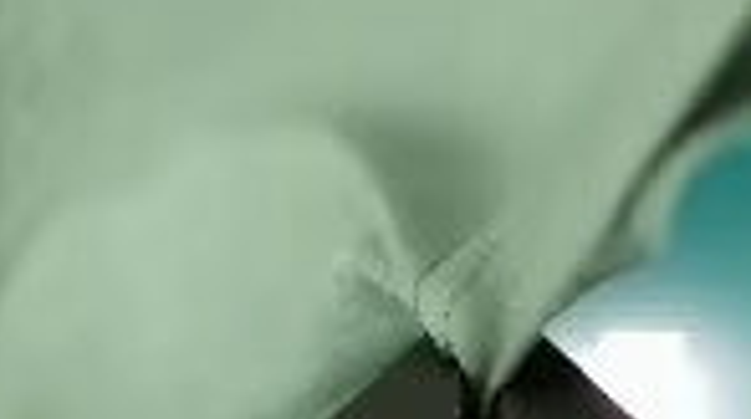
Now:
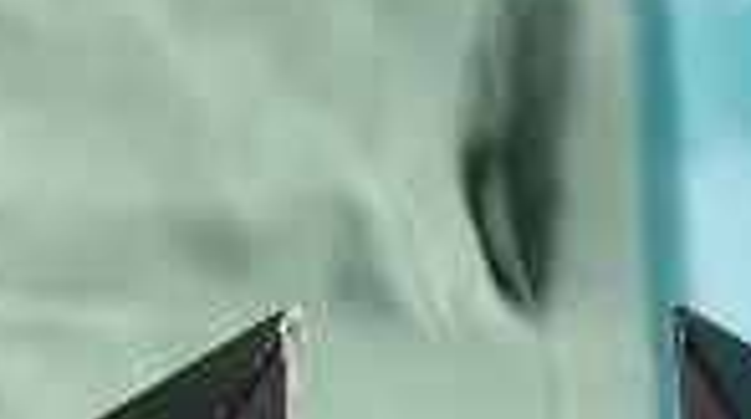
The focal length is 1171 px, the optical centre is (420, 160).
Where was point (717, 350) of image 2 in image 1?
on the gripper
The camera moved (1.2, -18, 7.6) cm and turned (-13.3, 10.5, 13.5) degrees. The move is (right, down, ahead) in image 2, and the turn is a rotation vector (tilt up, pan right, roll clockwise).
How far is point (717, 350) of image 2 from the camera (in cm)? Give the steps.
In image 1: it moves with the camera, so can't triangulate
Depth ≈ 15.4 cm
